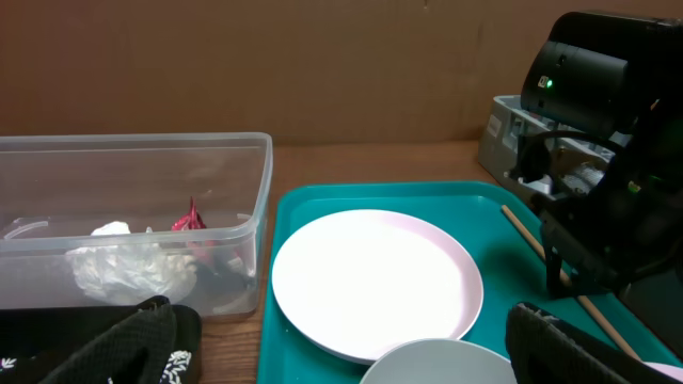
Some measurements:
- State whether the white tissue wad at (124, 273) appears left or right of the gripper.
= left
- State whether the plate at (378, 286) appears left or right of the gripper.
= right
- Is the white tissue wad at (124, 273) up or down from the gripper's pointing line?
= down
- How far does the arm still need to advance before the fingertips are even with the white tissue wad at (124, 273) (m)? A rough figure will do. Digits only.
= 0.12
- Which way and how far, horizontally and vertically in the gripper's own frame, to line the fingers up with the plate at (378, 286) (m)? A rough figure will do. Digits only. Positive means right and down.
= [0.03, 0.14]
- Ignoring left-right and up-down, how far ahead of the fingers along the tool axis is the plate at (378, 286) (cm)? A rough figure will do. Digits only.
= 18
